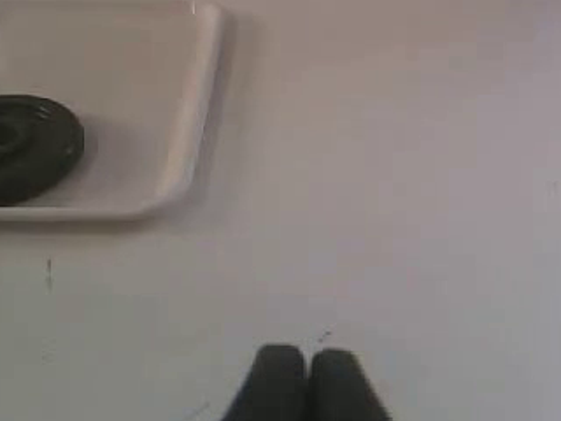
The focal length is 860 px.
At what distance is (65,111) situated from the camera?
0.479 meters

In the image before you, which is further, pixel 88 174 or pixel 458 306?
pixel 88 174

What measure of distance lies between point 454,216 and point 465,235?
1.5 cm

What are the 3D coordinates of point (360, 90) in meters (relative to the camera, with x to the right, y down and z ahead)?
(0.048, -0.072, 0.515)

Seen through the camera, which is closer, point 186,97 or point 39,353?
point 39,353

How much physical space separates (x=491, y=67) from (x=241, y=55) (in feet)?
0.523

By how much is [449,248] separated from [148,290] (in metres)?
0.136

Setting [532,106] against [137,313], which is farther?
[532,106]

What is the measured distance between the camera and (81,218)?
42.3cm

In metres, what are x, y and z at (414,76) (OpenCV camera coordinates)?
(0.083, -0.083, 0.526)

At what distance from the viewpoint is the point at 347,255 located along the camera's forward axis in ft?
1.284

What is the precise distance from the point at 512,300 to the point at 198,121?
0.212 meters

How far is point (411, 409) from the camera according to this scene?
32.1 centimetres

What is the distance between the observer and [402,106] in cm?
49.8

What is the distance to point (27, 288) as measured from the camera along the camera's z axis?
38.4 cm

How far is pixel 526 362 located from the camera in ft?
1.102

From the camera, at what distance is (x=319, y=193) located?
0.430 metres

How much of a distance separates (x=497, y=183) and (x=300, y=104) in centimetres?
12.9

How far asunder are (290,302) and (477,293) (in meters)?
0.080

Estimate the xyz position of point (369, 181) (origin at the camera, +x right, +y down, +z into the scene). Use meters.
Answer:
(0.045, -0.015, 0.438)

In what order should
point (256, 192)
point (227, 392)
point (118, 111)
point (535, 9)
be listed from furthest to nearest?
point (535, 9), point (118, 111), point (256, 192), point (227, 392)

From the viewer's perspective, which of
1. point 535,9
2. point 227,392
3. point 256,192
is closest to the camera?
point 227,392

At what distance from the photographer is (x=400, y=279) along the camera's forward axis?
0.377 meters
